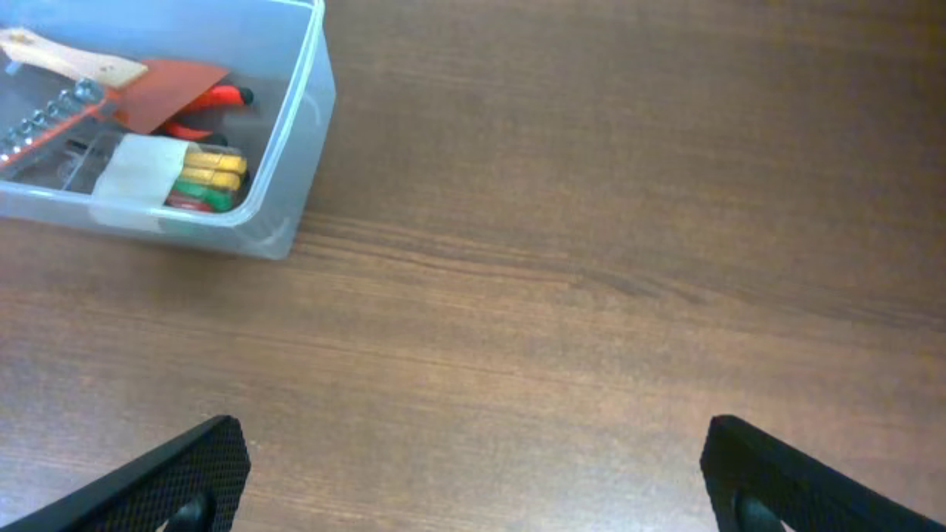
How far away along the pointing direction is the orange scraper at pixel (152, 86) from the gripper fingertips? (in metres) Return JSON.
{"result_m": 0.336}

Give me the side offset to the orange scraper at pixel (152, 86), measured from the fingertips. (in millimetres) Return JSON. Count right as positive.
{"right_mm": -258}

